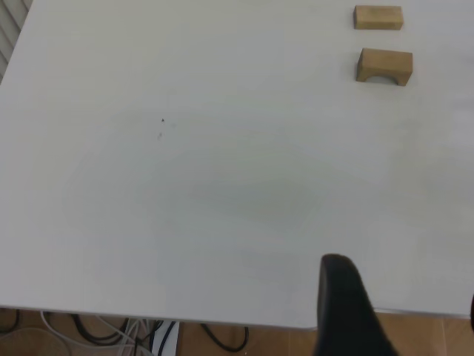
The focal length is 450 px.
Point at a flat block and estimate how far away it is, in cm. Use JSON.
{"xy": [378, 16], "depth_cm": 59.4}
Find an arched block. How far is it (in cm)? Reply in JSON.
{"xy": [384, 66], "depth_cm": 54.3}
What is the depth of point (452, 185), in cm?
50.2
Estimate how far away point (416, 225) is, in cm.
48.3
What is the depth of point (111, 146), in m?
0.53
